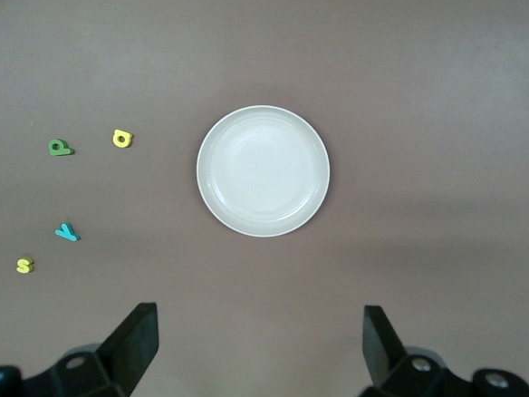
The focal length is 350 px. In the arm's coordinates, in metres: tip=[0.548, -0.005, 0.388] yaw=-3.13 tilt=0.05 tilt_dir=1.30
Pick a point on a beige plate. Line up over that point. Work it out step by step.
Beige plate: at (263, 170)
Going straight down, the gripper lands at: (280, 182)
Error right in the image ≈ -0.027 m
Error up in the image ≈ 0.019 m
Image right, in the arm's axes = (cos(yaw), sin(yaw)) = (cos(-3.13), sin(-3.13)) = (-1.000, -0.012)
Image up, in the arm's axes = (-sin(yaw), cos(yaw)) = (0.012, -1.000)
Move = error right × image right + error up × image up = -0.027 × (-1.000, -0.012) + 0.019 × (0.012, -1.000) = (0.027, -0.019) m
Goal = tip + move = (0.548, -0.005) + (0.027, -0.019) = (0.575, -0.024) m
Length of the move = √(0.027² + (-0.019)²) = 0.033 m
Lined up before the move (within 0.02 m)? 0.033 ≥ 0.02, so no
